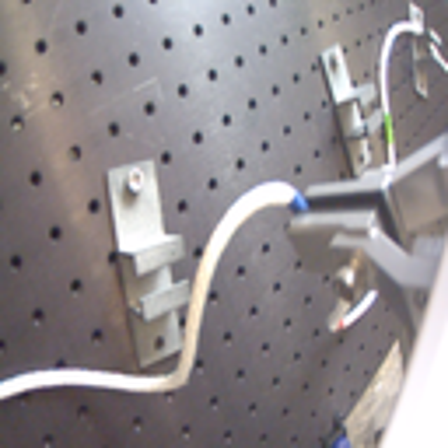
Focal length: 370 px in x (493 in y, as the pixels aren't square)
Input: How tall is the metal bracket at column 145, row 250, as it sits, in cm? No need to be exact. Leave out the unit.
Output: 3
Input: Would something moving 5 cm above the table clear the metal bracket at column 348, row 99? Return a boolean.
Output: True
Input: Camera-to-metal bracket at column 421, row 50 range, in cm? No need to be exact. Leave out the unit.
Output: 39
